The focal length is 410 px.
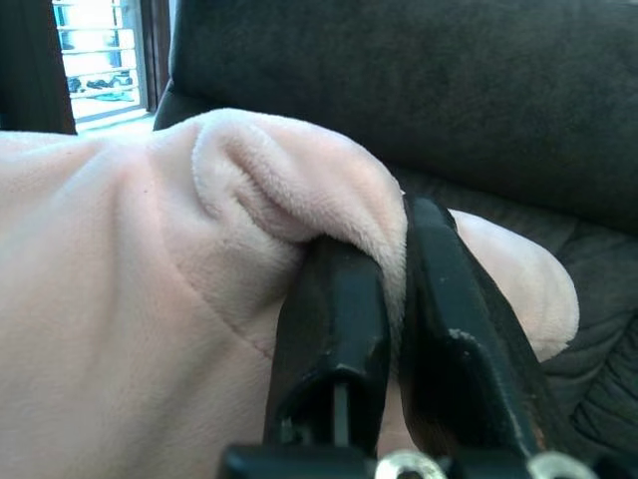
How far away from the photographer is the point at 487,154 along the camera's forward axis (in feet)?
1.393

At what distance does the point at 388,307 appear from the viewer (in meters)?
0.066

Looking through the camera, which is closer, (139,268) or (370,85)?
(139,268)

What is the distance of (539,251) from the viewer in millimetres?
103

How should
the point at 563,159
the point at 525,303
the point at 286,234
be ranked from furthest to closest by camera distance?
1. the point at 563,159
2. the point at 525,303
3. the point at 286,234

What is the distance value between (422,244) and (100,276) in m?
0.062

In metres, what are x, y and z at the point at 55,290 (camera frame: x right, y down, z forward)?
(-0.051, 0.012, 0.078)

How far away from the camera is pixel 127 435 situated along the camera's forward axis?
7.1 centimetres

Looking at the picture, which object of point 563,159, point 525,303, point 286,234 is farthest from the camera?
point 563,159

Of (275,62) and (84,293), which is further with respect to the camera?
(275,62)

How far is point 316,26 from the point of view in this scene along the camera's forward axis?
1.455 ft

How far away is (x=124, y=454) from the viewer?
0.235ft

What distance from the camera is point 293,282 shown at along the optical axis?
0.071 metres

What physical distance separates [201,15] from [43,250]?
0.503 meters

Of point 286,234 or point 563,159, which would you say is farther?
point 563,159

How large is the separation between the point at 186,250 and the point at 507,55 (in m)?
0.426

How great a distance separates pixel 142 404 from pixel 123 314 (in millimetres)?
17

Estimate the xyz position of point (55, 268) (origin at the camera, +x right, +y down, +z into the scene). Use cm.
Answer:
(-5.2, 0.8, 8.0)

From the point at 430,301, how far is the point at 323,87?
16.97 inches

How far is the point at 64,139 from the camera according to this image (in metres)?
0.108

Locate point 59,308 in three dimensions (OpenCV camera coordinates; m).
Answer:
(-0.049, 0.015, 0.077)

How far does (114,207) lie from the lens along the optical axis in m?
0.085

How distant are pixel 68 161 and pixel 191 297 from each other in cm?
5.5
